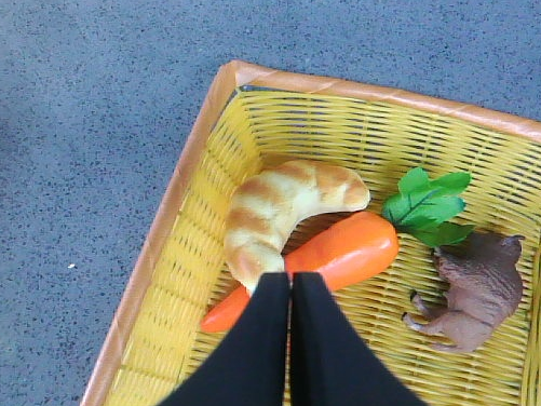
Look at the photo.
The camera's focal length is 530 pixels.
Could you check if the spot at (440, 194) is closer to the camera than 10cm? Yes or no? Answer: no
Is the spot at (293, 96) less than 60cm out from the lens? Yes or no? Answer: yes
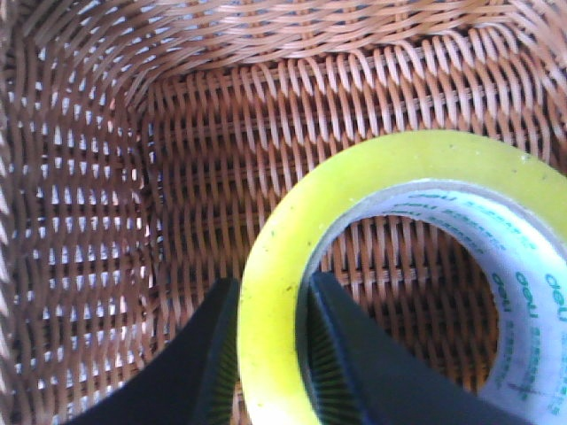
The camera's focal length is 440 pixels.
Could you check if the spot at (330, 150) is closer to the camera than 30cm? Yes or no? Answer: yes
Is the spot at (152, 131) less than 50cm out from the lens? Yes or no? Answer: yes
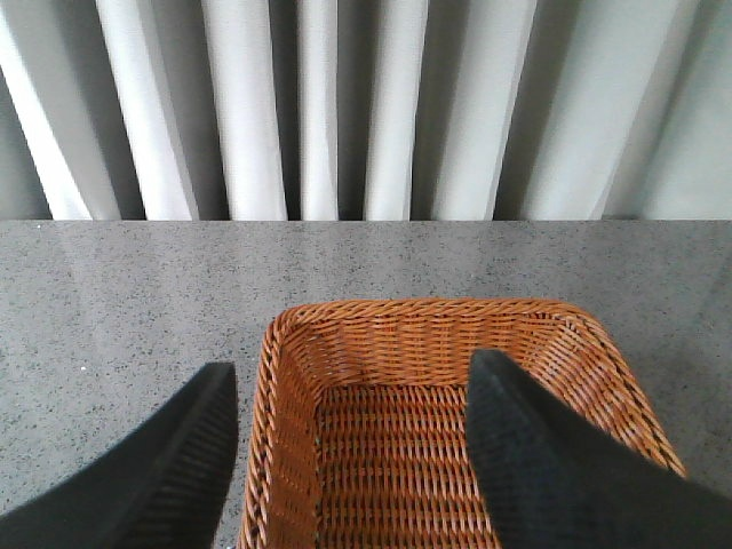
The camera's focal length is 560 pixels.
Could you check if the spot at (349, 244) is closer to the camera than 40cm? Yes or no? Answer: no
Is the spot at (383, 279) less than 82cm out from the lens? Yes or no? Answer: yes
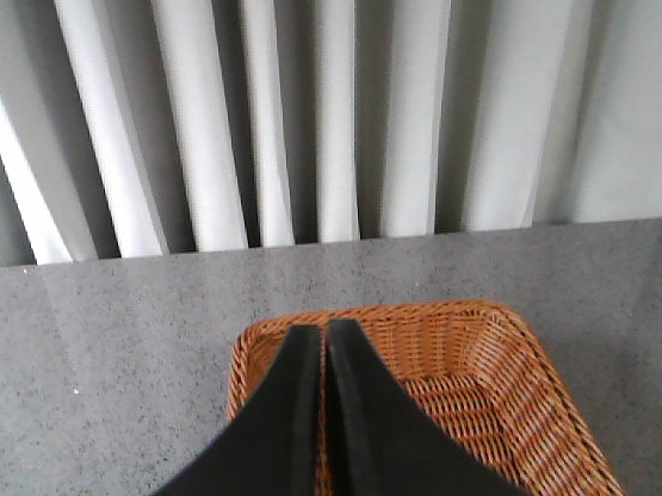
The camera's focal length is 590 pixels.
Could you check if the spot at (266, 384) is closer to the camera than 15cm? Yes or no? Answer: yes
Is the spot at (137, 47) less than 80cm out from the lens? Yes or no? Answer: yes
